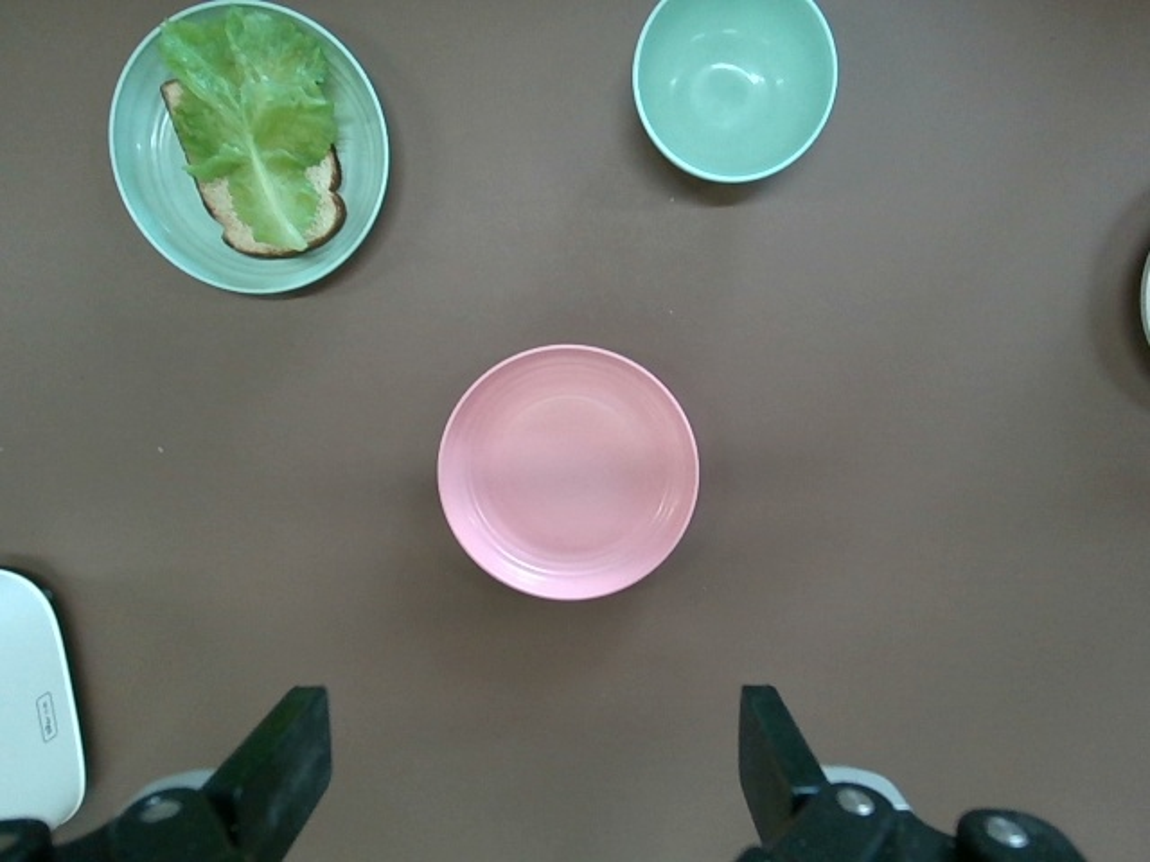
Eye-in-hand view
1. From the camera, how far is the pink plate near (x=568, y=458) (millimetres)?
Depth: 550 mm.
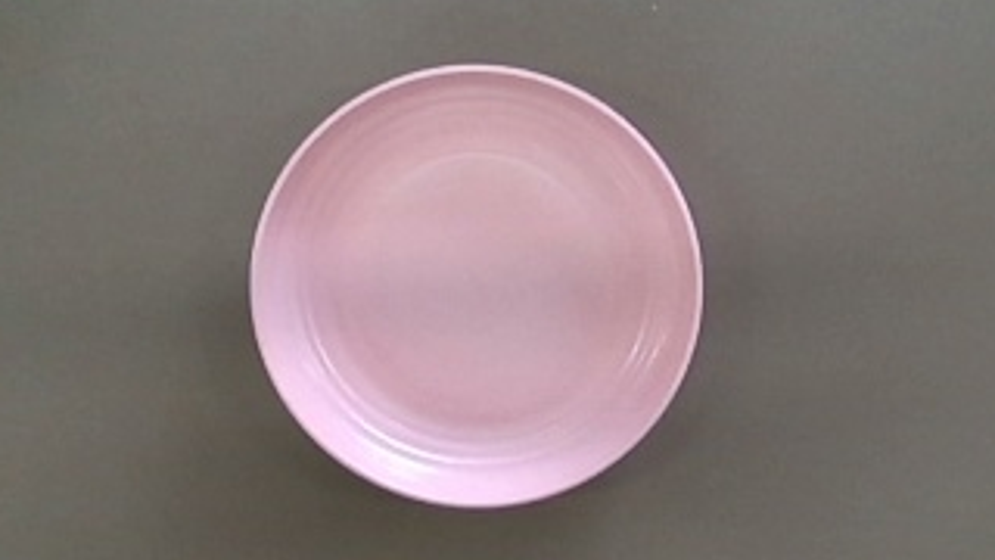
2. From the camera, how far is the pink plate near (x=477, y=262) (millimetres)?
Depth: 550 mm.
